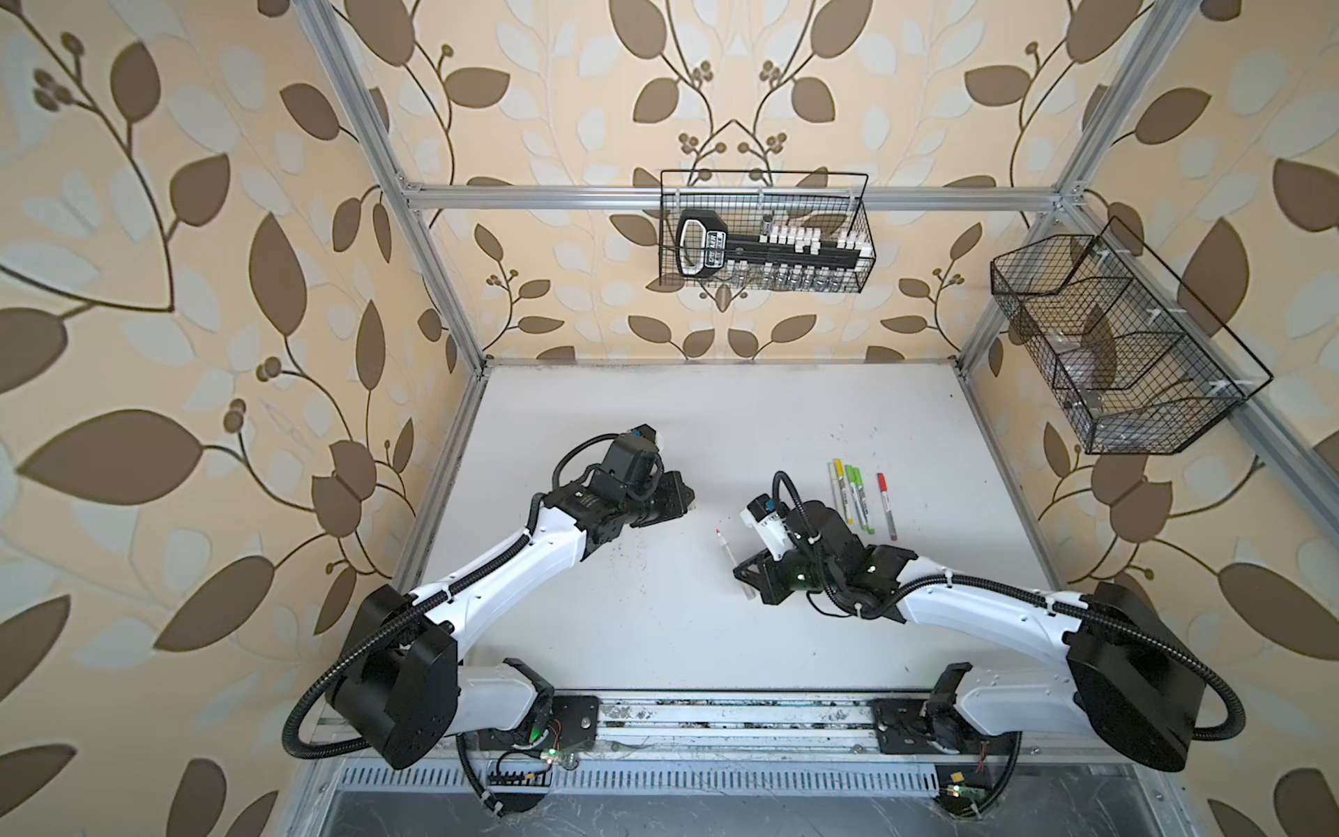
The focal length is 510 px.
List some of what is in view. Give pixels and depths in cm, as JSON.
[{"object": "red tipped white pen", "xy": [886, 501], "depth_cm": 98.3}]
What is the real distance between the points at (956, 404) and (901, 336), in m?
0.20
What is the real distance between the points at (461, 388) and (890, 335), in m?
1.04
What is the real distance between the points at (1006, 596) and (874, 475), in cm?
53.8
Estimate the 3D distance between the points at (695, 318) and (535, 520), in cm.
74.2
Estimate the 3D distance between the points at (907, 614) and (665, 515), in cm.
33.5
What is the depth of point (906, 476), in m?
1.03
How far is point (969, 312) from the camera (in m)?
1.16
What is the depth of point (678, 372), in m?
1.23
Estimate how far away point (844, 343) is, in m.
1.24
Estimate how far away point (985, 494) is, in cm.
100.9
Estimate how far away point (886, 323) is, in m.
1.19
